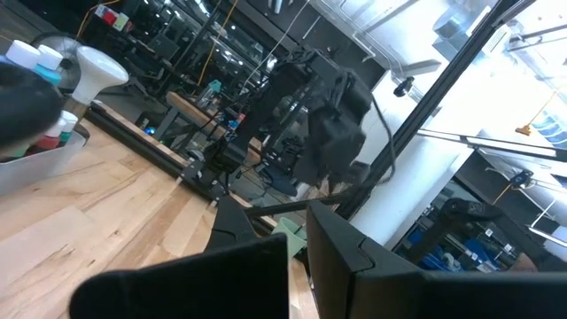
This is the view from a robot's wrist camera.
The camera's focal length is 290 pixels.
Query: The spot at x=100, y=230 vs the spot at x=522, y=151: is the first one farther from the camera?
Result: No.
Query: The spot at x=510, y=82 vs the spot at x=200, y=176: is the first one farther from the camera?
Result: Yes.
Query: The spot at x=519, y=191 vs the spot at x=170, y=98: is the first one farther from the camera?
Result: Yes.
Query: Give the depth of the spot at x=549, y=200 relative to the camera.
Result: 419 centimeters.
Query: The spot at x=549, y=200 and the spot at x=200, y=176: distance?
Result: 539 centimeters.
